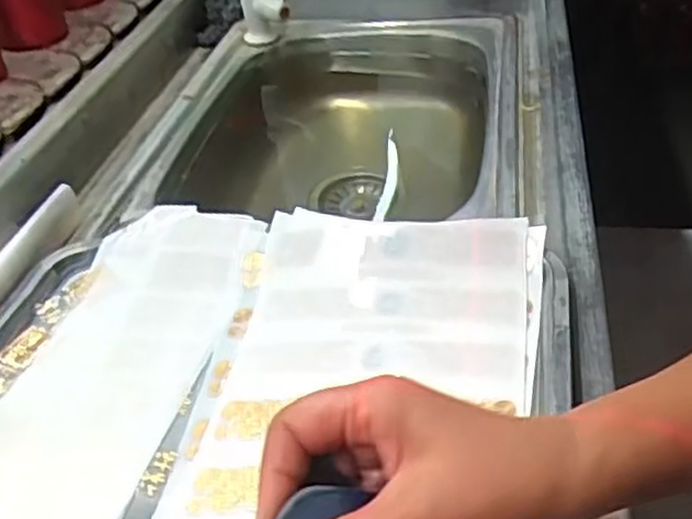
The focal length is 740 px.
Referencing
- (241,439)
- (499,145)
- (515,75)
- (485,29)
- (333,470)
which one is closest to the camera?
(333,470)

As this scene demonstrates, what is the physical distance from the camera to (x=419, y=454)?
26.9cm

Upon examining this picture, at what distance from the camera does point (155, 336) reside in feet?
1.758

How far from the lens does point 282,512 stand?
284 mm

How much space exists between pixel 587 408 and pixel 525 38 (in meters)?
0.621

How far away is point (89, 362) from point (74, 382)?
0.017 m

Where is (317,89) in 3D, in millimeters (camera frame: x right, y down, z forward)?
(-32, -221, 982)

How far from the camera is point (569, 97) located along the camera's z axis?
695 mm

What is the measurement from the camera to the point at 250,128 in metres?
0.973

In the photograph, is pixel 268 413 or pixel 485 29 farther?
pixel 485 29

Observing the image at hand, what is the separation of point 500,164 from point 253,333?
26.4 cm

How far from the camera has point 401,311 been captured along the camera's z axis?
0.496 meters

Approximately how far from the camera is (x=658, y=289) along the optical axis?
1150 mm

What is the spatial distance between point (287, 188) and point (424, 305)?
21.51 inches

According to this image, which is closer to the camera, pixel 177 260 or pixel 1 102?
pixel 177 260

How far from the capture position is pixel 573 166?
0.603 m

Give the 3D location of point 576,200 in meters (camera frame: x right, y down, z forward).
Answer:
(0.183, -0.047, 0.564)

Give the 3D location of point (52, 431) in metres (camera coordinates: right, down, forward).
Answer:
(-0.173, 0.104, 0.482)

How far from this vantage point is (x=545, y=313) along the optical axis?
0.456 meters

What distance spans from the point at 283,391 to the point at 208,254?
15.0 centimetres

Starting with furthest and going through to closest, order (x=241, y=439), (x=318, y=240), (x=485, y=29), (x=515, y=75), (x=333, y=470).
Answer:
(x=485, y=29), (x=515, y=75), (x=318, y=240), (x=241, y=439), (x=333, y=470)

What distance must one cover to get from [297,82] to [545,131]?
1.346ft

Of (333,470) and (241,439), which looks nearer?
(333,470)
